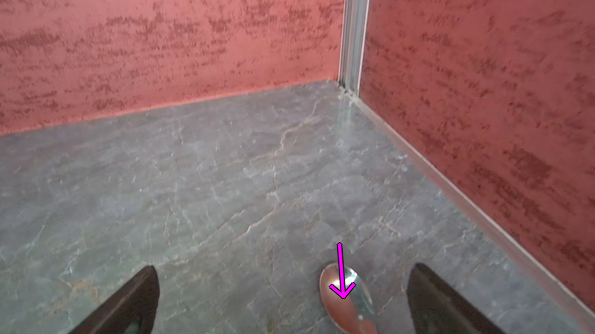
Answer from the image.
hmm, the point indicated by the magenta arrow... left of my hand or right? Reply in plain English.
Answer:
Right, as far as I can tell.
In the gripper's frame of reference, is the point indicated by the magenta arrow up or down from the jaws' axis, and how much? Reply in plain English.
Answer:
Offset is 9.2 centimeters down.
